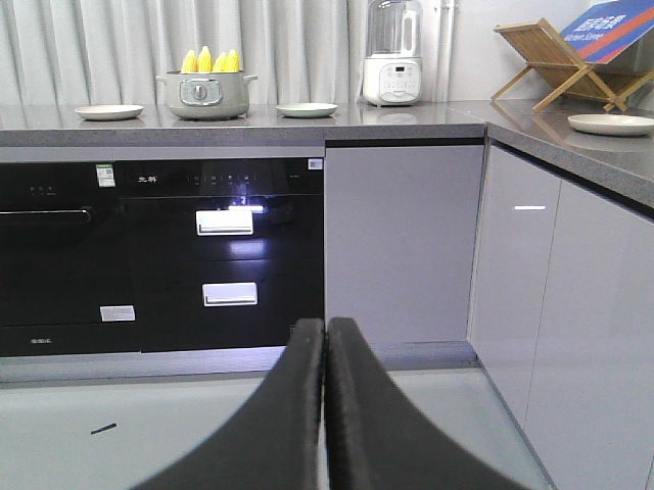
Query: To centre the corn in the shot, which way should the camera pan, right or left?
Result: left
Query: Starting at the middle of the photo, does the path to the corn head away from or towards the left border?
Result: towards
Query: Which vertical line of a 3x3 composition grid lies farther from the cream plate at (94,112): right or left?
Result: right
